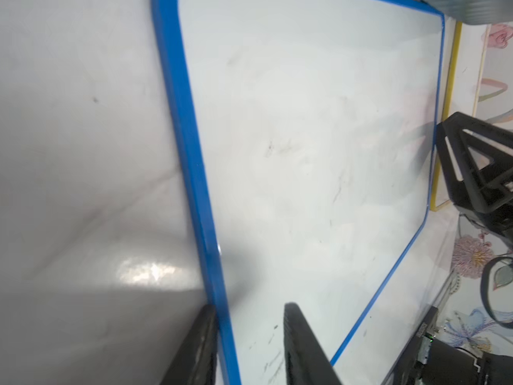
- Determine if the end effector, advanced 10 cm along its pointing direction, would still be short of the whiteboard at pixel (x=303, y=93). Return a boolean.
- False
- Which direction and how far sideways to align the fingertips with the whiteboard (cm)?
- Right: 2.2 cm
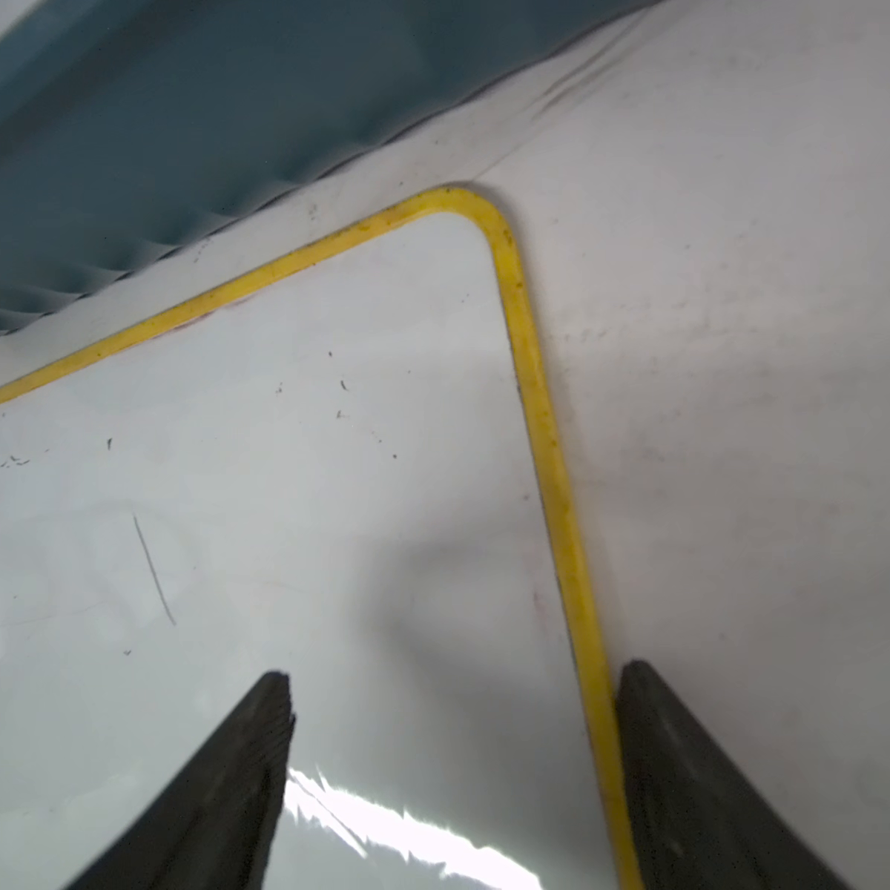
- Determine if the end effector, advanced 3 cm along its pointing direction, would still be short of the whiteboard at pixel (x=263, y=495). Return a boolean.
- True
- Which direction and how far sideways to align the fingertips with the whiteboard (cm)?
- Left: 5.3 cm
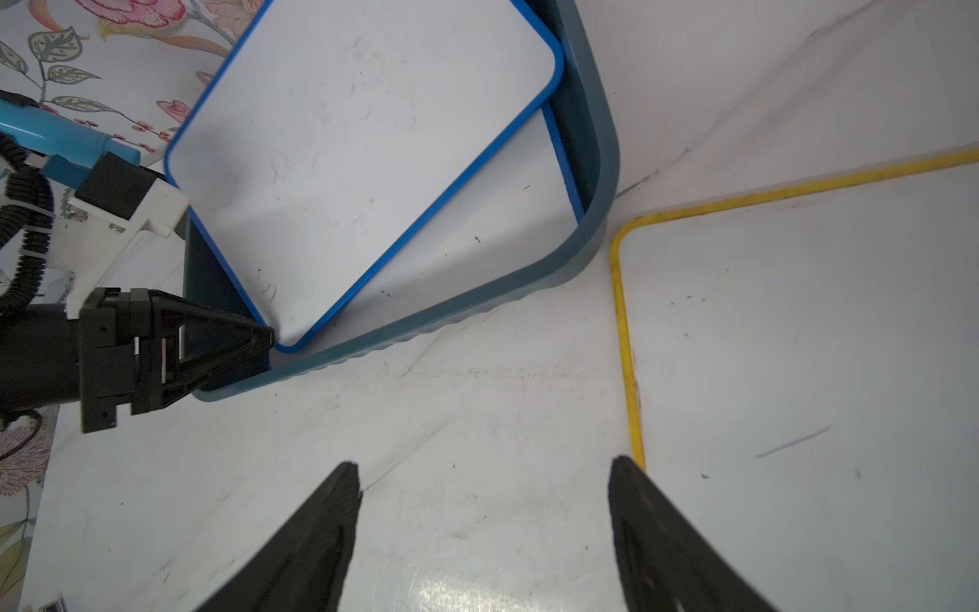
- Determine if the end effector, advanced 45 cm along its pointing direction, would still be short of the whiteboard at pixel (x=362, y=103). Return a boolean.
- False
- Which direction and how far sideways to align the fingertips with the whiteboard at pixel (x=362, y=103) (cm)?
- Left: 8.4 cm
